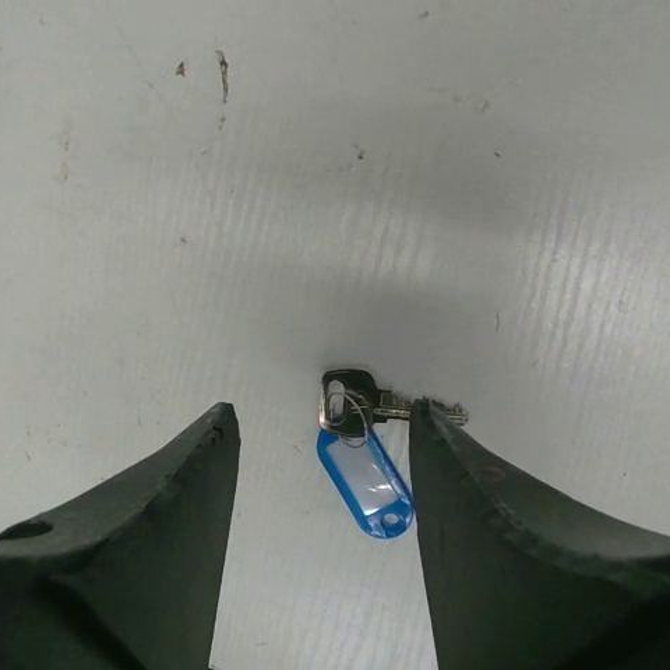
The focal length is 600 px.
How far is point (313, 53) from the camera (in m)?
0.199
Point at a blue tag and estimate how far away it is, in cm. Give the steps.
Pixel: (358, 461)
Edges: (342, 438), (399, 534)
Span in pixels = sqrt((399 - 342)^2 + (534 - 438)^2) = 112 px
Physical span ≈ 4.1 cm
Distance = focal length * physical span / span in pixels = 600 * 4.1 / 112 = 22.0 cm
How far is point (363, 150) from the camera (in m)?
0.200
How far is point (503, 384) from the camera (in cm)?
20.2
